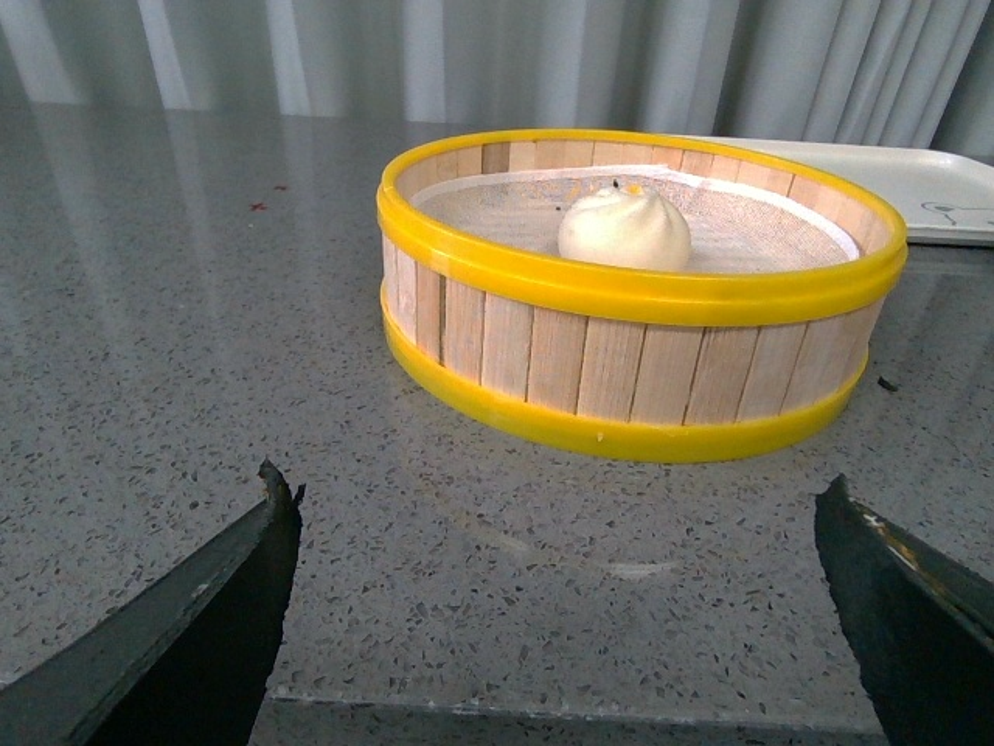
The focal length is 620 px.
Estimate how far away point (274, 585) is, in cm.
8.9
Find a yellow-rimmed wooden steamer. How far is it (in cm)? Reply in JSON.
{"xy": [622, 366], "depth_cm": 19.4}
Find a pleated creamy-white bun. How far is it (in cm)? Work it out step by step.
Position in the image: (625, 229)
Edge pixels: (564, 217), (690, 234)
Span in pixels = sqrt((690 - 564)^2 + (234 - 217)^2) = 127 px
True span ≈ 5.4 cm
Depth = focal length * true span / span in pixels = 620 * 5.4 / 127 = 26.4 cm
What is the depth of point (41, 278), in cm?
31.8
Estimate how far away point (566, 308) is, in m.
0.187
